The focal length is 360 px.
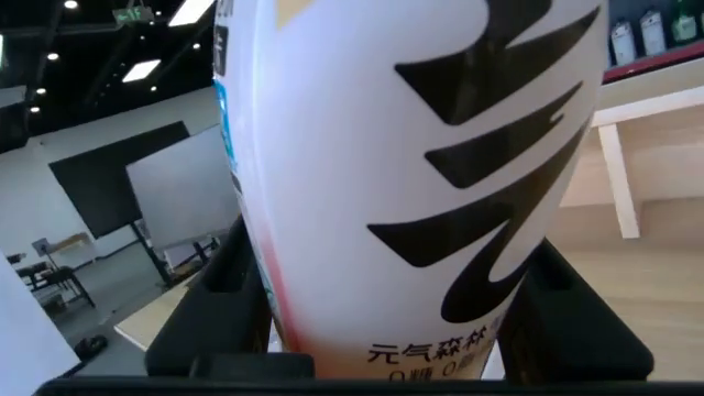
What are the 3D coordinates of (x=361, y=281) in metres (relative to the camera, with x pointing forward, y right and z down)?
(0.063, 0.002, 0.014)

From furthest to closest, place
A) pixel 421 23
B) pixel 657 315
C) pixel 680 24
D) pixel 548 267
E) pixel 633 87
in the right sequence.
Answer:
1. pixel 680 24
2. pixel 633 87
3. pixel 657 315
4. pixel 548 267
5. pixel 421 23

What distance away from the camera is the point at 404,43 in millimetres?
45

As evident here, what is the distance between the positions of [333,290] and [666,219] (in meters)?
0.563

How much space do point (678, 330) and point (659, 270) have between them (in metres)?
0.090

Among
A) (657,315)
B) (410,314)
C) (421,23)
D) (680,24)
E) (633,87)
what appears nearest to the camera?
(421,23)

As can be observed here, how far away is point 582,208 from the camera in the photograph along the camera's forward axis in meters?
0.564

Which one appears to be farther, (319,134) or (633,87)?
(633,87)

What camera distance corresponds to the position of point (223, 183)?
0.998 metres

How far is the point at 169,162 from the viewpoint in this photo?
1.120m

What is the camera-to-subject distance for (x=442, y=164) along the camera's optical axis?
5.3 centimetres

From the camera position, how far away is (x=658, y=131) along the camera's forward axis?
1.512 ft

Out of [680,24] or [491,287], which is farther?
[680,24]

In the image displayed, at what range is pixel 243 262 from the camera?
0.301 ft

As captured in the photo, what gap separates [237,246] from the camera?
0.311ft

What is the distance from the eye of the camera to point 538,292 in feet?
0.264

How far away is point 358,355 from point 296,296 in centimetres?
1.9

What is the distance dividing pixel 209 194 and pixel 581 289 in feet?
3.512

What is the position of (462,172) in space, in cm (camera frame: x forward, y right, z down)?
(5.4, 1.7, -0.4)

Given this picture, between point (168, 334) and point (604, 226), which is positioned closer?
point (168, 334)

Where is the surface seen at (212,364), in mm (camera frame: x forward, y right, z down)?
(63, -24, 28)

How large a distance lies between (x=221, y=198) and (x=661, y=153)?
3.112 ft
